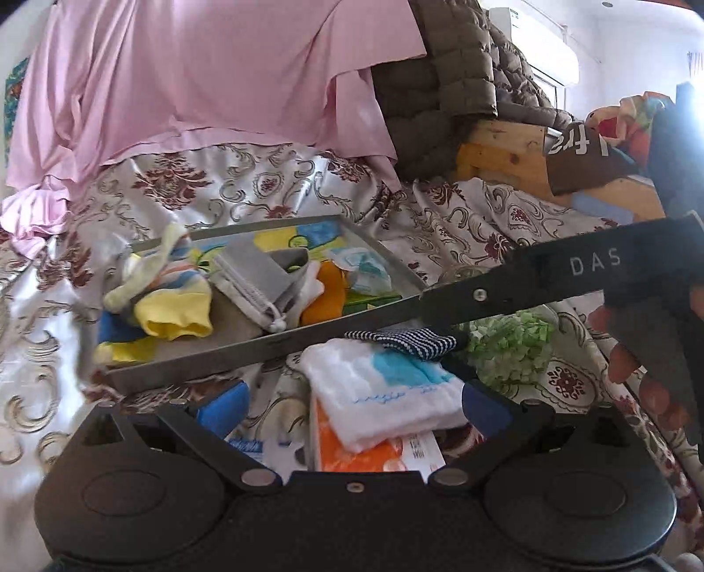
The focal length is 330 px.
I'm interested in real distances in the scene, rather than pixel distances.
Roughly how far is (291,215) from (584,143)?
563mm

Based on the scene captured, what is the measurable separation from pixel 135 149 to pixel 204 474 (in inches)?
30.79

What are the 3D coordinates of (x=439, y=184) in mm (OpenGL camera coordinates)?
(196, 280, -724)

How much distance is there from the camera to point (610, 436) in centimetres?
6.5

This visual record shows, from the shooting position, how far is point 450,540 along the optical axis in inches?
1.64

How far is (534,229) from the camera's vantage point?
466 mm

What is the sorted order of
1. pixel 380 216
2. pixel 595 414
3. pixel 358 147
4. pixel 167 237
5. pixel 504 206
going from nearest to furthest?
pixel 595 414, pixel 167 237, pixel 504 206, pixel 380 216, pixel 358 147

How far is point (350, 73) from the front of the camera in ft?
2.226

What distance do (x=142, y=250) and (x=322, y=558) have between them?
500 mm

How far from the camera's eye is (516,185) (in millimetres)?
615

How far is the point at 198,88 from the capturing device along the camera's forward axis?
717 mm

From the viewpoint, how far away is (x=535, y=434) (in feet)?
0.236

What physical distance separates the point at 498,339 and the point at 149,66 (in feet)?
3.484

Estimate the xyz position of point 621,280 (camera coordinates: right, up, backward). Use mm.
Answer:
(99, 8, -93)

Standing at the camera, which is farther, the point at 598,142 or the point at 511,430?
the point at 598,142

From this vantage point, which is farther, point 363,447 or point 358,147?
point 358,147

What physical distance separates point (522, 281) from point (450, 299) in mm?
34

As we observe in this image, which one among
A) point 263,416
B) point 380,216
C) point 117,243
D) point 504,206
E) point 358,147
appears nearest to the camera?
point 263,416

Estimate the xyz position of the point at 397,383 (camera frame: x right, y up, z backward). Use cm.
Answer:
(2.7, -5.1, -20.8)

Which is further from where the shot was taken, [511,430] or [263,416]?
[263,416]

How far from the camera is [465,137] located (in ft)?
2.369

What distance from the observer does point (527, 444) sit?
6.9cm

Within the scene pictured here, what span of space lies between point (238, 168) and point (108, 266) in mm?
332
